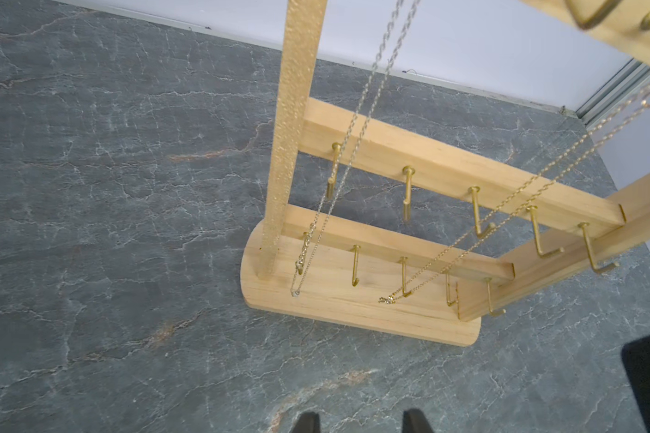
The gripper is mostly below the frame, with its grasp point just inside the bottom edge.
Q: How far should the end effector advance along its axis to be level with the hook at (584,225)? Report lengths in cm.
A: 11.6 cm
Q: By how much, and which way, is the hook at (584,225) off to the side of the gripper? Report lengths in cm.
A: right 14.1 cm
